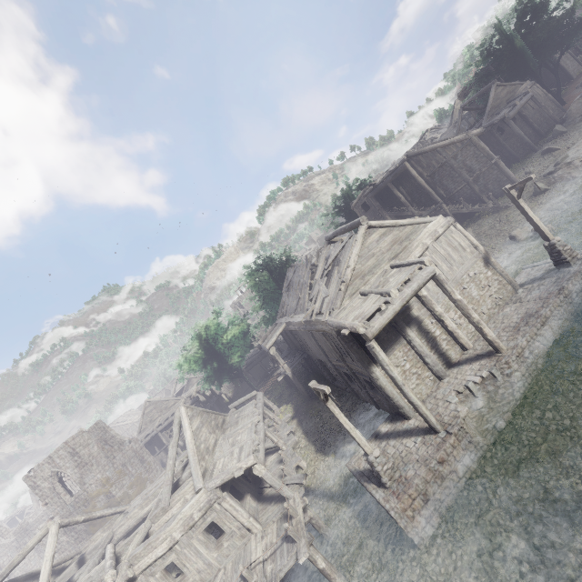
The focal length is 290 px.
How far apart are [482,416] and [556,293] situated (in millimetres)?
6890

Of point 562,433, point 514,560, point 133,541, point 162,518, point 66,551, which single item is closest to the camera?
point 514,560

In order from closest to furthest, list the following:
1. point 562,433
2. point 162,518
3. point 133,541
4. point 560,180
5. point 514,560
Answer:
point 514,560 < point 562,433 < point 133,541 < point 162,518 < point 560,180

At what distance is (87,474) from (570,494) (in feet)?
108

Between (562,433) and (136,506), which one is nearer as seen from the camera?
(562,433)

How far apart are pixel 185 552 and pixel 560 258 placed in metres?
22.5

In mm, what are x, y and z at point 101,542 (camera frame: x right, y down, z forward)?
(-11983, 15891, 18391)

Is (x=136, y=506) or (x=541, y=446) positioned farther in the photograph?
(x=136, y=506)

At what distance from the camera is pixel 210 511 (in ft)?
42.3

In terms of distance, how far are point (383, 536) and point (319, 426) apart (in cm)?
890

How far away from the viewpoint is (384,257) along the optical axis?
15.1 meters

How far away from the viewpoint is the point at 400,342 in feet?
47.0

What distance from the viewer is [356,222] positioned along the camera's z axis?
14.8 m

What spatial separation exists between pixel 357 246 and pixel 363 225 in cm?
115

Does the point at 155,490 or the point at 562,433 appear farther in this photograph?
the point at 155,490

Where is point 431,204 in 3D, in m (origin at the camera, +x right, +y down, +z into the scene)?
(14.54, -8.99, 30.11)

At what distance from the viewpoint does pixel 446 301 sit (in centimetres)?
1534

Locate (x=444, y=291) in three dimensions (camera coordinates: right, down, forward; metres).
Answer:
(6.89, 0.02, 13.08)

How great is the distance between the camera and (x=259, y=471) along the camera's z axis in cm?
1332

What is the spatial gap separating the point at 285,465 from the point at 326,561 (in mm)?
5640

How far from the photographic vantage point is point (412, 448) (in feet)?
39.0

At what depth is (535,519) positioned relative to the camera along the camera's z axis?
27.6 feet

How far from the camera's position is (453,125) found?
57656 millimetres
